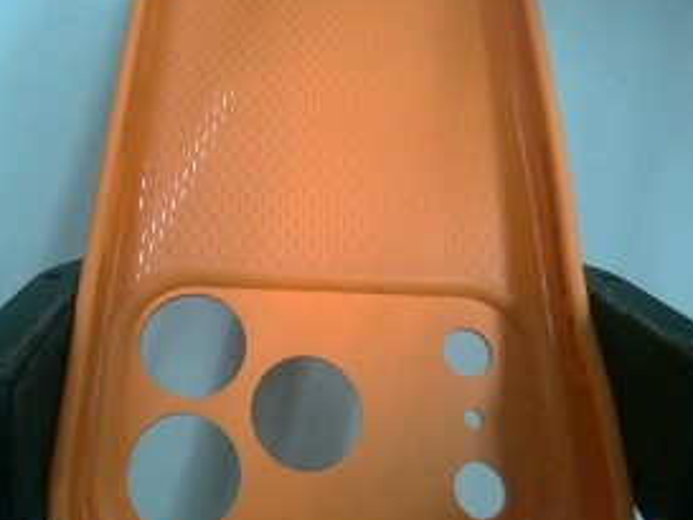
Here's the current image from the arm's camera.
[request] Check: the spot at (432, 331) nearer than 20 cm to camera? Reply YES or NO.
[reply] YES.
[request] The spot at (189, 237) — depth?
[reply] Approximately 8.2 cm.
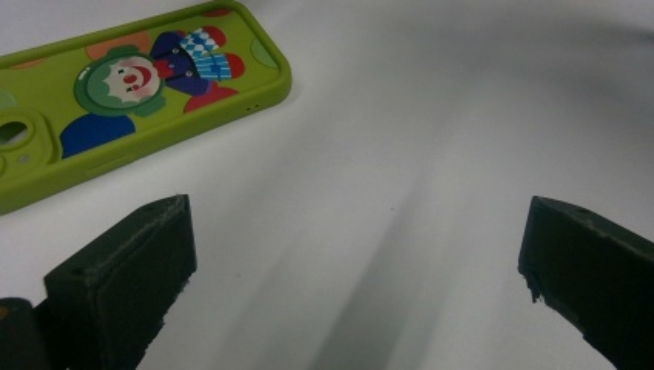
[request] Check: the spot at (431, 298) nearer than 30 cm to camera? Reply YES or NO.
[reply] YES.
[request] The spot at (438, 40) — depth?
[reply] Approximately 21.7 cm.
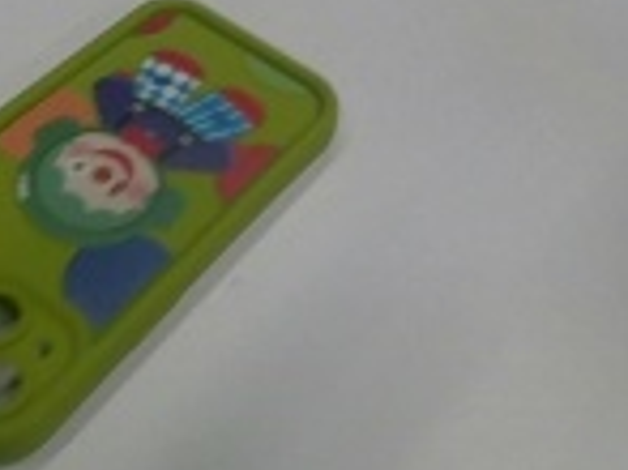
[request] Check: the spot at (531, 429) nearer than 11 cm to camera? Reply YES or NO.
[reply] NO.
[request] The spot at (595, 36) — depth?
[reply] Approximately 34.6 cm.
